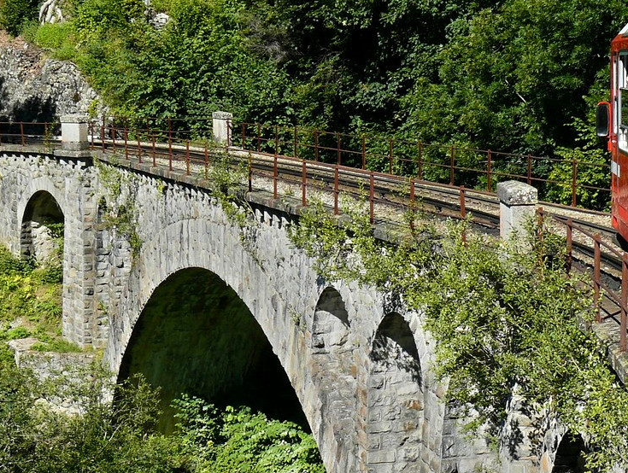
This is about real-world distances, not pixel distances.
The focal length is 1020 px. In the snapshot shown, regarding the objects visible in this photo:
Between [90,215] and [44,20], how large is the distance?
2092 cm

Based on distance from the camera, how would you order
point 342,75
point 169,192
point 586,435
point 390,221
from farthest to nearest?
point 342,75
point 169,192
point 390,221
point 586,435

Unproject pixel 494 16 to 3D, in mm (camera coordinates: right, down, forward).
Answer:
(4209, -5133, 23929)

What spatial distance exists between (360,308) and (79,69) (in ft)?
94.7

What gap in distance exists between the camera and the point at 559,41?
2071 cm

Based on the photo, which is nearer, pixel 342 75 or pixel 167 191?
pixel 167 191

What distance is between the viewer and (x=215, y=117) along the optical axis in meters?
27.0

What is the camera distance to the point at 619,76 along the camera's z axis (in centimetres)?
1179

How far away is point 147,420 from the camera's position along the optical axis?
22.7 meters

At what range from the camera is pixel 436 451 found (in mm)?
10622

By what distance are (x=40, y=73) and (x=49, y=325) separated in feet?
47.4

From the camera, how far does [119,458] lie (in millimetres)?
20344

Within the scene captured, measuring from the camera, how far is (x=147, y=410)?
22.2m

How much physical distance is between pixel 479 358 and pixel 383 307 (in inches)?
95.5

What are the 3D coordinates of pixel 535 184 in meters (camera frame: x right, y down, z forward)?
(5.01, -1.17, 23.13)

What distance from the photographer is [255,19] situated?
111ft

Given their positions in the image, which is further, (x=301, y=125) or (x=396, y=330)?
(x=301, y=125)

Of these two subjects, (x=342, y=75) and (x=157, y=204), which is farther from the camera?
(x=342, y=75)

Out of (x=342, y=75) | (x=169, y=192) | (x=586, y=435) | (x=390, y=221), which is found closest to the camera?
(x=586, y=435)

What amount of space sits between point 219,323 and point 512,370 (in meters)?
15.5

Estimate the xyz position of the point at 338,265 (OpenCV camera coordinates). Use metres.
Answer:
(0.31, 0.37, 12.80)

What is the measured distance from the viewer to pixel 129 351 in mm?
23636

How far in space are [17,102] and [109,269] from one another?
52.1ft
